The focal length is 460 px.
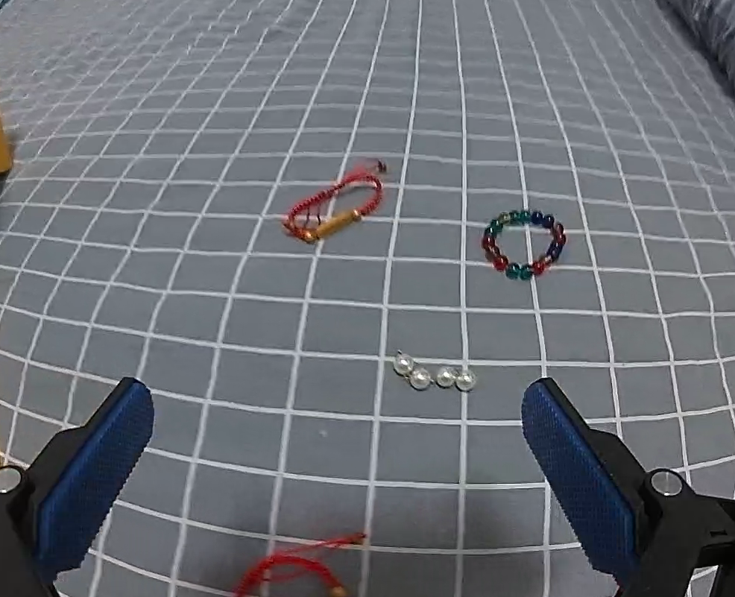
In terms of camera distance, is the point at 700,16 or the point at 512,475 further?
the point at 700,16

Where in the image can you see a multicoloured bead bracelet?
(525, 244)

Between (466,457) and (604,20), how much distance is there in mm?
679

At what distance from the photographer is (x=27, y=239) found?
32.5cm

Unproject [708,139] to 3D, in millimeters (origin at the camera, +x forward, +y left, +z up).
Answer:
(399, -398, 170)

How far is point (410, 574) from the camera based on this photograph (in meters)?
0.208

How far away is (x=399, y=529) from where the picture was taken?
222 mm

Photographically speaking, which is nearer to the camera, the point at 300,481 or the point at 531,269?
the point at 300,481

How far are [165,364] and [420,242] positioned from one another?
0.191 metres

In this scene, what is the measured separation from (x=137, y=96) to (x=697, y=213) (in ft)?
1.964

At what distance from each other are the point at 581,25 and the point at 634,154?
0.310m

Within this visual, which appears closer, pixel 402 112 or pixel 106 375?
pixel 106 375

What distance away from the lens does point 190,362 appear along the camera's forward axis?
0.887 ft

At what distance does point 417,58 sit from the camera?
1.562 feet

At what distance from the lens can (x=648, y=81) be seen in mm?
462

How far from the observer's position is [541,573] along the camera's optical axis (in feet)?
0.673

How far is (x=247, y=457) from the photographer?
242mm

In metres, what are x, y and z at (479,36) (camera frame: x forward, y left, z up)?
(0.510, -0.150, 0.333)
